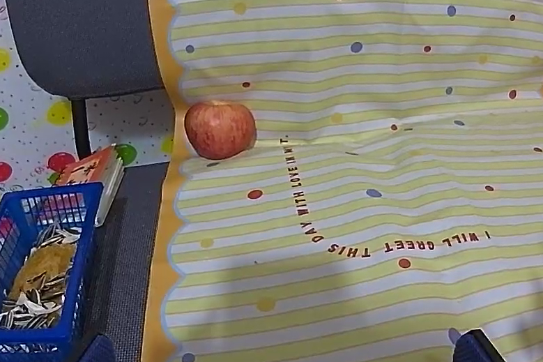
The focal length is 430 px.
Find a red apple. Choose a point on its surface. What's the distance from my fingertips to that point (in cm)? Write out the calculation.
Where the fingertips would meet: at (281, 329), depth: about 13.1 cm
Red apple: at (217, 127), depth: about 46.7 cm
Forward = object depth - fingertip depth = 46.7 - 13.1 = 33.6 cm
Right of the fingertips: about -7.1 cm
Down from the fingertips: about -13.5 cm
Total distance = sqrt(forward^2 + right^2 + down^2) = sqrt(33.6^2 + (-7.1)^2 + (-13.5)^2) = 36.9 cm
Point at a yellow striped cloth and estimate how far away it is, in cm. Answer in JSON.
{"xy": [388, 10], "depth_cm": 45.2}
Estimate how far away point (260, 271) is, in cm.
35.0
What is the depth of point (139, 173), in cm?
48.9
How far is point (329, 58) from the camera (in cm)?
47.8
